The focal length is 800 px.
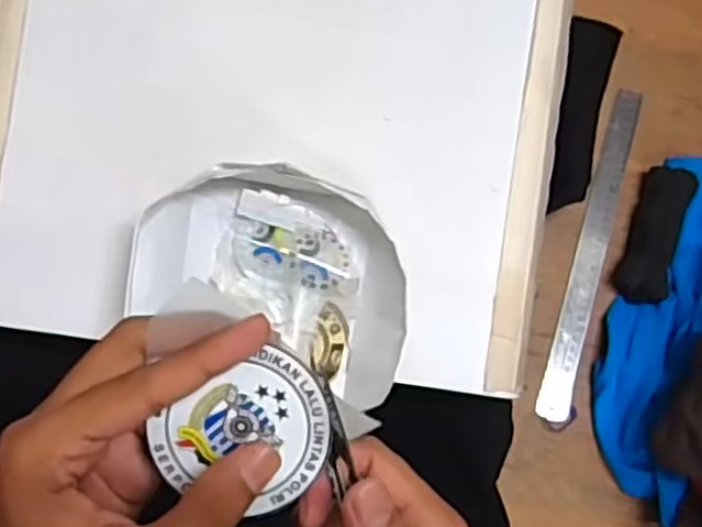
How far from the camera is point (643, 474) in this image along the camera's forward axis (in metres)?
0.71

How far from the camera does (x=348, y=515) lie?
0.896 feet

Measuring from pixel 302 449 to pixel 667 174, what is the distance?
606 mm

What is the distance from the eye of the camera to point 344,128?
23.36 inches

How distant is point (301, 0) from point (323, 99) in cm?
7.2

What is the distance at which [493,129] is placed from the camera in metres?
0.60

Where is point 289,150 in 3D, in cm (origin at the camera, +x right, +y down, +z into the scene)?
(-4.4, -7.7, 58.9)

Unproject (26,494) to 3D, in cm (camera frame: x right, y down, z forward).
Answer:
(-11.1, 7.9, 26.4)

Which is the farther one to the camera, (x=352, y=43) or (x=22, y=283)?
(x=352, y=43)

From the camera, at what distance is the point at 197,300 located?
0.952 feet

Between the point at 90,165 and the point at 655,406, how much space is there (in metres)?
0.52

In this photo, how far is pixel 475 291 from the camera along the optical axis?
57.4 cm

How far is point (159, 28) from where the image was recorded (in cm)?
58.6

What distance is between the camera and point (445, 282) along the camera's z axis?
1.890 ft

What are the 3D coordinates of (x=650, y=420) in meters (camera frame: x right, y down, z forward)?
(0.273, 0.145, 0.708)

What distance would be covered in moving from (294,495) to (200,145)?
0.35m

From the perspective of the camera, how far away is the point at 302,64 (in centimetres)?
59.9

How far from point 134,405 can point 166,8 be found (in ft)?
1.30

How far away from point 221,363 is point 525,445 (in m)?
0.52
